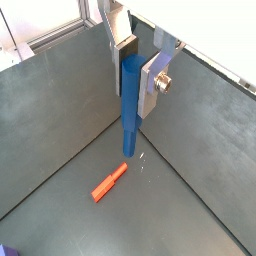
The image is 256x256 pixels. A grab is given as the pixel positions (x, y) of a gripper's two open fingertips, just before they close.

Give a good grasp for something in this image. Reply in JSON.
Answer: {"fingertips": [[106, 175], [116, 191]]}

